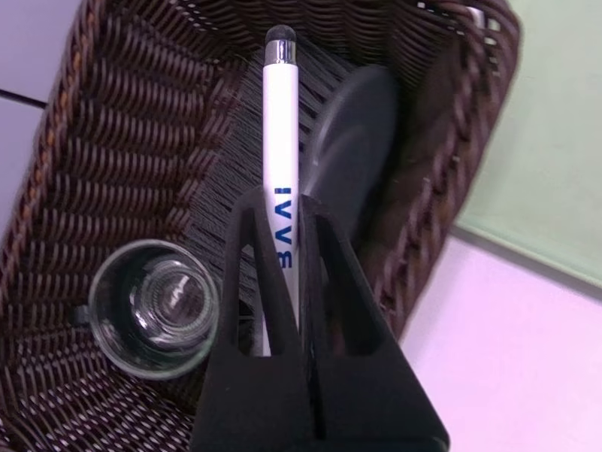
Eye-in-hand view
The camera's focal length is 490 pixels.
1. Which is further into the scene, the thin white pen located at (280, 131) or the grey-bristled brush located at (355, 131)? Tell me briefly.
Probably the grey-bristled brush.
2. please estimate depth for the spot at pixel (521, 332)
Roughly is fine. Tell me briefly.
Looks like 266 mm.
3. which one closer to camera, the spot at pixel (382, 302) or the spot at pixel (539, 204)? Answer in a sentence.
The spot at pixel (382, 302) is nearer the lens.
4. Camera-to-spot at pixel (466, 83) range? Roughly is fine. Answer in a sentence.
That's 179 mm.
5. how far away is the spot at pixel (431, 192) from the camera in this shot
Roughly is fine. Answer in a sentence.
That's 185 mm.
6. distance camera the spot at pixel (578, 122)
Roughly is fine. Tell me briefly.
Depth: 256 mm.
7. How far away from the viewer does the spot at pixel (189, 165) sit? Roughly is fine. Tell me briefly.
About 317 mm from the camera.
